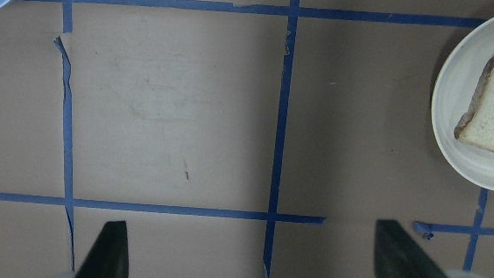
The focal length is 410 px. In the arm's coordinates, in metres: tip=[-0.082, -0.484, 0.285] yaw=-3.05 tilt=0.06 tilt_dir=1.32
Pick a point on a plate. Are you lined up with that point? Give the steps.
Plate: pixel (462, 70)
Spot straight below the gripper: (234, 92)
Gap right in the image ≈ 0.242 m
Gap up in the image ≈ 0.020 m
Image right, in the arm's axes = (cos(yaw), sin(yaw)) = (cos(-3.05), sin(-3.05)) = (-0.996, -0.091)
Image up, in the arm's axes = (-sin(yaw), cos(yaw)) = (0.091, -0.996)
Move = gap right × image right + gap up × image up = 0.242 × (-0.996, -0.091) + 0.020 × (0.091, -0.996) = (-0.239, -0.042) m
Target = tip + move = (-0.082, -0.484) + (-0.239, -0.042) = (-0.321, -0.526) m
Length of the move = √((-0.239)² + (-0.042)²) = 0.243 m
Lined up (within 0.02 m)? 0.243 ≥ 0.02, so no
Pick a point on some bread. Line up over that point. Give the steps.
Bread: pixel (475, 126)
Spot straight below the gripper: (234, 92)
Gap right in the image ≈ 0.252 m
Gap up in the image ≈ -0.038 m
Image right, in the arm's axes = (cos(yaw), sin(yaw)) = (cos(-3.05), sin(-3.05)) = (-0.996, -0.091)
Image up, in the arm's axes = (-sin(yaw), cos(yaw)) = (0.091, -0.996)
Move = gap right × image right + gap up × image up = 0.252 × (-0.996, -0.091) + (-0.038) × (0.091, -0.996) = (-0.254, 0.015) m
Target = tip + move = (-0.082, -0.484) + (-0.254, 0.015) = (-0.336, -0.469) m
Length of the move = √((-0.254)² + 0.015²) = 0.254 m
Lined up before moving (within 0.02 m)? 0.254 ≥ 0.02, so no
